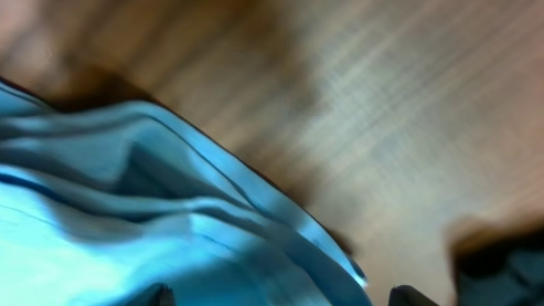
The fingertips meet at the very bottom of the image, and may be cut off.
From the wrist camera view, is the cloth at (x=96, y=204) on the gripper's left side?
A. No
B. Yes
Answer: B
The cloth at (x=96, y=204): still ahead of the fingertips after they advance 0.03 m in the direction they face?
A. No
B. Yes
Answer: A
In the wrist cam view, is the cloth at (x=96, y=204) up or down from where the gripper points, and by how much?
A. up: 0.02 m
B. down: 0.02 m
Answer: A
